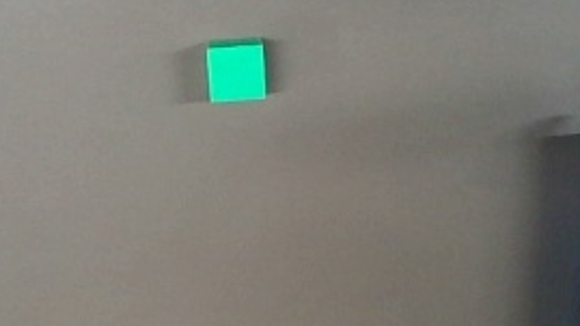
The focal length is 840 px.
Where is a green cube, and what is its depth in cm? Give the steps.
Location: (236, 65)
Edges: (237, 39), (237, 100)
Apparent span = 100 - 39 = 61 px
Actual span ≈ 3.9 cm
Distance from the camera = focal length * actual span / apparent span = 840 * 3.9 / 61 = 53.7 cm
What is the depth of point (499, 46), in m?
0.546
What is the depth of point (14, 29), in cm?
55.0
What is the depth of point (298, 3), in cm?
54.3
